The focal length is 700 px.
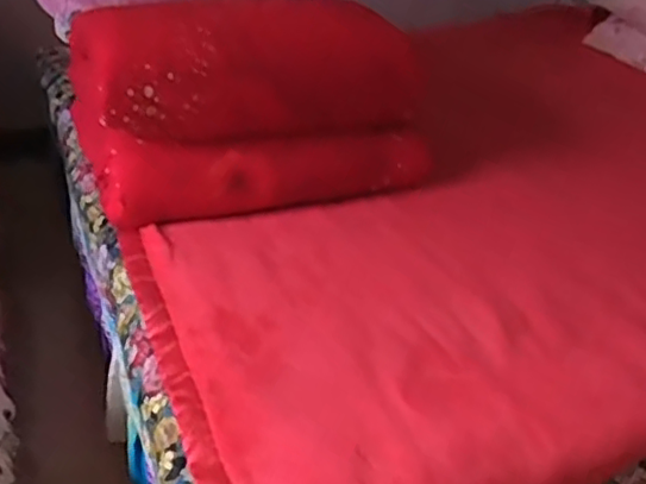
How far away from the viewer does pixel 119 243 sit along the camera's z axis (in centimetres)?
122.0

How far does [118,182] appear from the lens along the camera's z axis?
1.205 meters

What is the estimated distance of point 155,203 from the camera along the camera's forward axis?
1236 mm

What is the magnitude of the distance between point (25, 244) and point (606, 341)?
1.920 meters

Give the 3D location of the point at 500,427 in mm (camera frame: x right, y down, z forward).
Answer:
(240, 251, 950)

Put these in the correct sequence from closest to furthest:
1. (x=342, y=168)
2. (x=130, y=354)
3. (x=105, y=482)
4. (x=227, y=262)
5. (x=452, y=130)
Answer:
1. (x=130, y=354)
2. (x=227, y=262)
3. (x=342, y=168)
4. (x=452, y=130)
5. (x=105, y=482)

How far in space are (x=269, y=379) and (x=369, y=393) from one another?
0.461ft

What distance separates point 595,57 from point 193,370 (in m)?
1.918

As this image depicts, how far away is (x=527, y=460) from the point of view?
916 millimetres

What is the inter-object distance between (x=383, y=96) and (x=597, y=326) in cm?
67.0

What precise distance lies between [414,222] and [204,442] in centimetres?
62.7

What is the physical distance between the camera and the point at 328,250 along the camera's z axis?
1236mm

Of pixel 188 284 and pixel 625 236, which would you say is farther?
pixel 625 236

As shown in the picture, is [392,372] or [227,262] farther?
[227,262]

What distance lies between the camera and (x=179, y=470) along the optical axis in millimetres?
867

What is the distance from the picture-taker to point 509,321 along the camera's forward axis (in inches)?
44.58

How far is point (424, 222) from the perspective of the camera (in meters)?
1.345

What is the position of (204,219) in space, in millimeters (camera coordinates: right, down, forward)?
(-217, -41, 1278)

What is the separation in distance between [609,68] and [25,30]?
6.056 ft

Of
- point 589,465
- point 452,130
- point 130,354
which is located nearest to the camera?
point 589,465

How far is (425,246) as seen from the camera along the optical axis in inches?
50.40

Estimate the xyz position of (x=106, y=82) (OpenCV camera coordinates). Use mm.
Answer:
(-349, -257, 1128)
